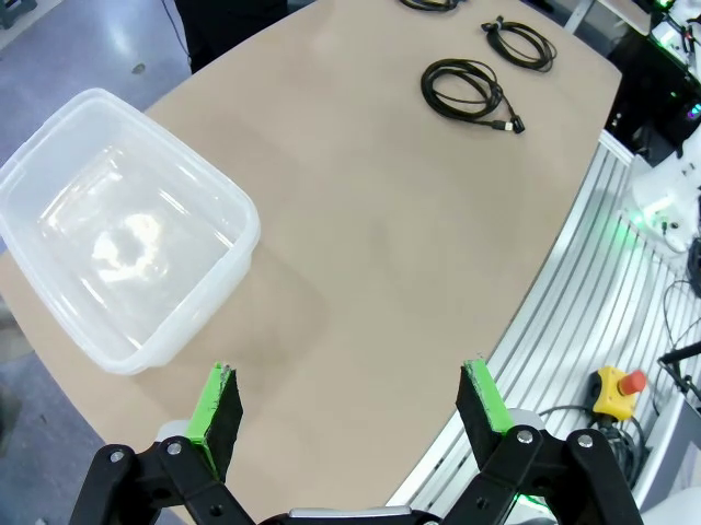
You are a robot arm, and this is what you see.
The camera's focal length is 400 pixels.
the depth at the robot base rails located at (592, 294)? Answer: It's about 65.9 centimeters away.
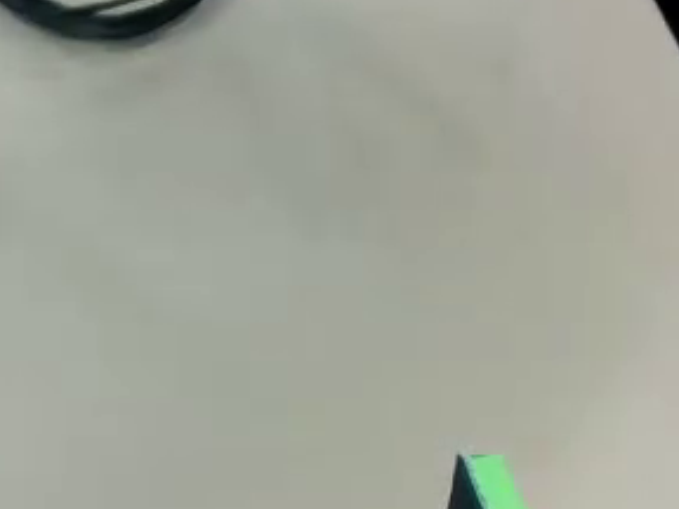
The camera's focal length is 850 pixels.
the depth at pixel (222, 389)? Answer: It's about 40.4 centimeters away.
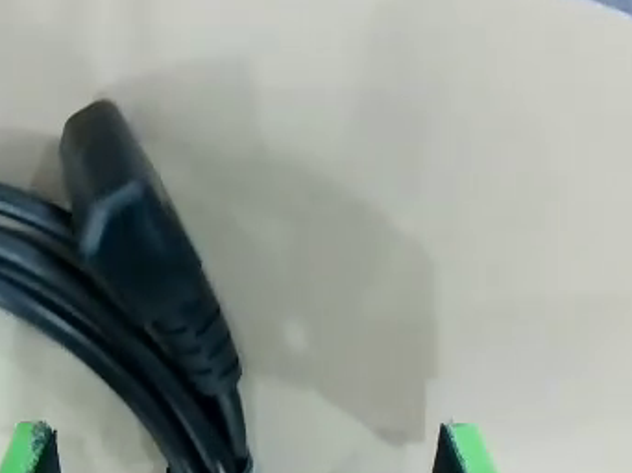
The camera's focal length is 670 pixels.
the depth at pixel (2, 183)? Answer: It's about 12.6 centimeters away.
